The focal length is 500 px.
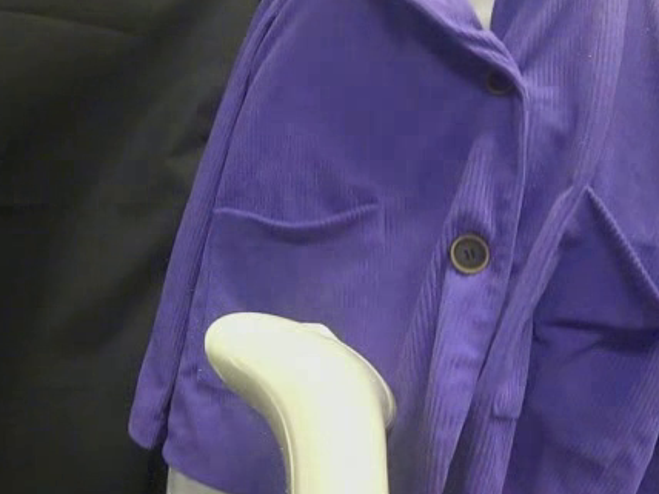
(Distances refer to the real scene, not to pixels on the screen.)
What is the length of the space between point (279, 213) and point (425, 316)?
4.96 inches

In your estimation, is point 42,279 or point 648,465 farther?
point 42,279

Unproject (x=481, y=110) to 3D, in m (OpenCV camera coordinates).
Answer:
(0.086, -0.094, 0.275)

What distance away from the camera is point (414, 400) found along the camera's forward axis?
0.248 meters

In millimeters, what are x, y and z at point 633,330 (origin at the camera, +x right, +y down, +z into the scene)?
(160, 43, 228)

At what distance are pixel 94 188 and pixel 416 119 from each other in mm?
649

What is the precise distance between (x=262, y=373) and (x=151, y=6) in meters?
0.907

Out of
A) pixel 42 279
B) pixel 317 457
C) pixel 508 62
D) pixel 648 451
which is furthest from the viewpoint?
pixel 42 279

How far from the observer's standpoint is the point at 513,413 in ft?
0.741

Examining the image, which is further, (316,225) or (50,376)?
(50,376)

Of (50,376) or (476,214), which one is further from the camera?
(50,376)

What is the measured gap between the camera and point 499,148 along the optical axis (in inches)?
10.57

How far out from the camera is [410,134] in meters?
0.298

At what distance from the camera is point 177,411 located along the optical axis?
1.090 ft

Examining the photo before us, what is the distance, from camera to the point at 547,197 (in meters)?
0.251

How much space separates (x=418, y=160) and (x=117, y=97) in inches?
26.65

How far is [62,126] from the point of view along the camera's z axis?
71.0 centimetres

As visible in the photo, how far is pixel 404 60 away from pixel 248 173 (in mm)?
134

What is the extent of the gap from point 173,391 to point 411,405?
0.628 feet

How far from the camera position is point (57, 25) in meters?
0.654

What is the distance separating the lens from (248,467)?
29.7 centimetres

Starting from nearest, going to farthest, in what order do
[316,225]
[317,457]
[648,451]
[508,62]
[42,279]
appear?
[317,457], [648,451], [508,62], [316,225], [42,279]

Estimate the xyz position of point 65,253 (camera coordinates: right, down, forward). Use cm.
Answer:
(-42.9, -0.6, 74.7)
